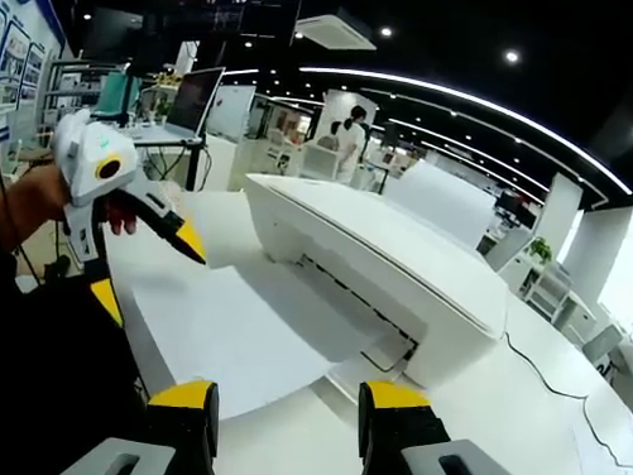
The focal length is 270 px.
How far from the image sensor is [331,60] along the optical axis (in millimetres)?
4135

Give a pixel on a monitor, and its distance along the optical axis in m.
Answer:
(192, 99), 0.752 m

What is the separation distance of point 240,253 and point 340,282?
190 mm

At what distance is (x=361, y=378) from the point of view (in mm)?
268

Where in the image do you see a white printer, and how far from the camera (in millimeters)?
[388, 254], 264 millimeters

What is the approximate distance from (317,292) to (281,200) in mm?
149

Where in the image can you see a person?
(353, 134)

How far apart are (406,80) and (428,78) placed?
15.40 inches

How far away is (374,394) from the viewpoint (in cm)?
8.7

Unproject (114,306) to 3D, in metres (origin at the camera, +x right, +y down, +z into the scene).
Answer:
(-0.180, 0.058, 0.182)

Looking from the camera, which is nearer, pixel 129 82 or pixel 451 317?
pixel 451 317

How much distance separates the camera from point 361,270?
284 mm

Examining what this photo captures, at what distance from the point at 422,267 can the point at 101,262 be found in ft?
1.047

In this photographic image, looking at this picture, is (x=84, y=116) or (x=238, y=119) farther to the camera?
(x=238, y=119)

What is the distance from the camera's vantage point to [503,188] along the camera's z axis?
4.754 meters

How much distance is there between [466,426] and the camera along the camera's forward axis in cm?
24.6

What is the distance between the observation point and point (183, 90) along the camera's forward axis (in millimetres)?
815

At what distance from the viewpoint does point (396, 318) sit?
1.128ft

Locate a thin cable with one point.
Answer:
(557,392)

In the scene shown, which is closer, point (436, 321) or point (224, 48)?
point (436, 321)

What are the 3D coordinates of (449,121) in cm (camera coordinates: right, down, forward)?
(287.5, -251.4, 481.5)
